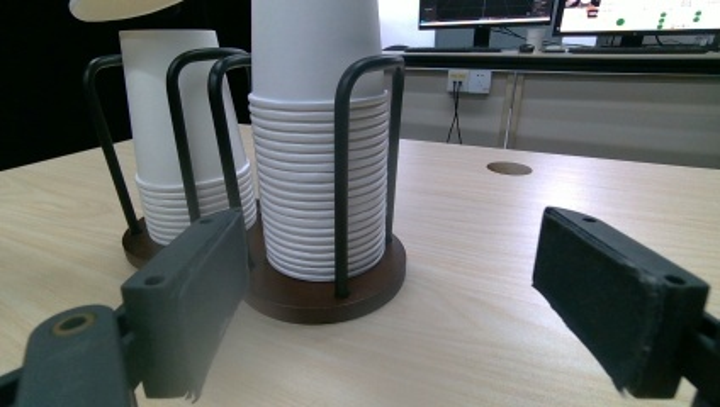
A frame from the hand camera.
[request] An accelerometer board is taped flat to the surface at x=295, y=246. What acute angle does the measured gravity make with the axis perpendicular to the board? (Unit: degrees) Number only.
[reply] 90
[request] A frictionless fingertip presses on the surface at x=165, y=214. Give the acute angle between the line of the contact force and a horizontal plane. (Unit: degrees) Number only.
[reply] 1
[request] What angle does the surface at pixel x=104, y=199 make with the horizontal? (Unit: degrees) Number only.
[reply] 0
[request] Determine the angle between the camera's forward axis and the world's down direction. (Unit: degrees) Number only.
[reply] 66
